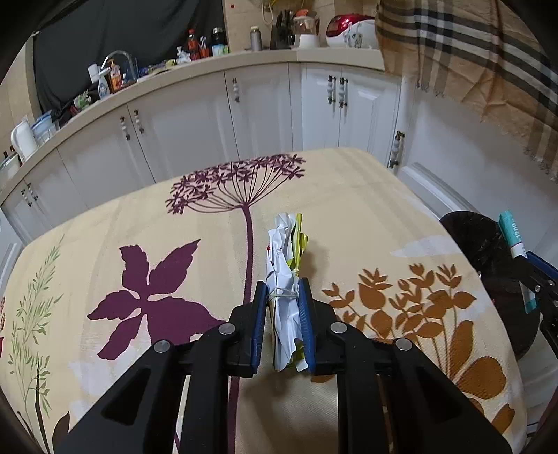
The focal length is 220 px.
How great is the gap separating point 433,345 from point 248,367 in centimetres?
11.8

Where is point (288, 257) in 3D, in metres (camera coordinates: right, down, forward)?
(0.004, 0.013, 0.122)

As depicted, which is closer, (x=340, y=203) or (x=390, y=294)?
(x=390, y=294)

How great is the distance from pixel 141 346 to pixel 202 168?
98.0 centimetres

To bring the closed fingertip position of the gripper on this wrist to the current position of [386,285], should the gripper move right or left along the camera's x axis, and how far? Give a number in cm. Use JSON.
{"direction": "right", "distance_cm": 7.3}

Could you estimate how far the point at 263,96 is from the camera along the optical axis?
2.695ft

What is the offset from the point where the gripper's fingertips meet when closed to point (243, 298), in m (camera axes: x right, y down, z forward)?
(-0.026, 0.008, 0.007)

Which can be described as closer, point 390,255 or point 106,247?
point 390,255

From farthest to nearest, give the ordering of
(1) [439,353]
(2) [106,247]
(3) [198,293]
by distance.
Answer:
(2) [106,247], (3) [198,293], (1) [439,353]

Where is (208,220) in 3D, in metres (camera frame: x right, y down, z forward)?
(-0.068, -0.013, 0.191)

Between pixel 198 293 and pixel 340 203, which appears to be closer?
pixel 198 293

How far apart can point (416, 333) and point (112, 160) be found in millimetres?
1116

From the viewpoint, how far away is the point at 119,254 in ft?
0.56

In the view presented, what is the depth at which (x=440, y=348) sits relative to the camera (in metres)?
0.10

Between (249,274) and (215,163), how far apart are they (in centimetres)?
94.9

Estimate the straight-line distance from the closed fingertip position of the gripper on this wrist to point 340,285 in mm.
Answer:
41

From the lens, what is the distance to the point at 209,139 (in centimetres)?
87.3

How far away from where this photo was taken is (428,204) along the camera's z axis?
47.9cm

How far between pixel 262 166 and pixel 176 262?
14.9 centimetres

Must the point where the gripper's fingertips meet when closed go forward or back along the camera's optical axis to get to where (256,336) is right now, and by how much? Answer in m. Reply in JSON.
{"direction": "back", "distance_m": 0.055}

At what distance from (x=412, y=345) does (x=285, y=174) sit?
208 mm

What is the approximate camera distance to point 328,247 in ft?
0.53

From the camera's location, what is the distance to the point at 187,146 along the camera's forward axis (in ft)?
2.78

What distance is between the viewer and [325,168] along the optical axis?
236mm

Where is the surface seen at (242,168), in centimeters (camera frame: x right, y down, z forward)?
(-4.8, -8.0, 24.7)

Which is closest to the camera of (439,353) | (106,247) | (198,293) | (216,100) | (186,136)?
(439,353)

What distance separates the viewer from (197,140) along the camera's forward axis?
0.85 m
